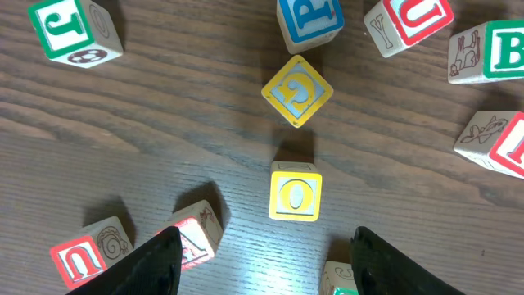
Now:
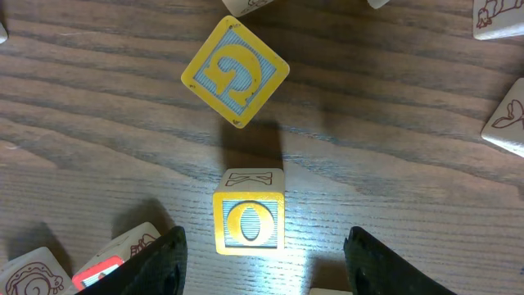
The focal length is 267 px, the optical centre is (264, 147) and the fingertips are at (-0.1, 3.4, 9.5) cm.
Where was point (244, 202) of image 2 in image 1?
[293, 180]
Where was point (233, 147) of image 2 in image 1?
[279, 145]
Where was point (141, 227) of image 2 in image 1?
[201, 202]
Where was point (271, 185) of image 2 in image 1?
[311, 170]
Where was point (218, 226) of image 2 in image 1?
[273, 196]
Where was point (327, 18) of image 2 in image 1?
[353, 60]
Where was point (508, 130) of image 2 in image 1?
[470, 144]
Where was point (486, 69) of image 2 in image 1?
[456, 103]
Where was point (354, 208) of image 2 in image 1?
[364, 197]
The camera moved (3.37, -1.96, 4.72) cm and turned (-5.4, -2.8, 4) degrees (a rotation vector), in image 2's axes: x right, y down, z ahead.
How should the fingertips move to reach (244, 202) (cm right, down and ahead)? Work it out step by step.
In image 1: (293, 180)
Lens distortion: small
Without the rotation = (293, 180) rotated by (5.4, 2.8, -4) degrees = (307, 152)
Parallax in x = 307 − 244 = 63 px
Pixels from centre = 307 − 264 = 43 px
Depth = (focal length × move right − pixels from centre × move ahead) / parallax = (267 × 3.37 − 43 × 4.72) / 63 = (899.79 − 202.96) / 63 = 696.83 / 63 = 11.1 cm
Right of the camera = (x − centre x) × depth / focal length = (244 − 264) × 11.1 / 267 = -0.8 cm
Down from the camera = (y − centre y) × depth / focal length = (202 − 147) × 11.1 / 267 = 2.3 cm
Offset = (right, down, depth) − fingertips = (-0.8, 2.3, 11.1) − (-0.1, 3.4, 9.5) = (-0.7, -1.1, 1.6) cm
If I closed now, would that point be between the fingertips? no
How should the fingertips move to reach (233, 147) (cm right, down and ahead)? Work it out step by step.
In image 1: (279, 145)
Lens distortion: small
Without the rotation = (279, 145) rotated by (5.4, 2.8, -4) degrees = (291, 118)
Parallax in x = 291 − 233 = 58 px
Pixels from centre = 291 − 264 = 27 px
Depth = (focal length × move right − pixels from centre × move ahead) / parallax = (267 × 3.37 − 27 × 4.72) / 58 = (899.79 − 127.44) / 58 = 772.35 / 58 = 13.3 cm
Right of the camera = (x − centre x) × depth / focal length = (233 − 264) × 13.3 / 267 = -1.5 cm
Down from the camera = (y − centre y) × depth / focal length = (147 − 147) × 13.3 / 267 = 0.0 cm
Offset = (right, down, depth) − fingertips = (-1.5, 0.0, 13.3) − (-0.1, 3.4, 9.5) = (-1.4, -3.4, 3.8) cm
If I closed now, would that point be between the fingertips? no
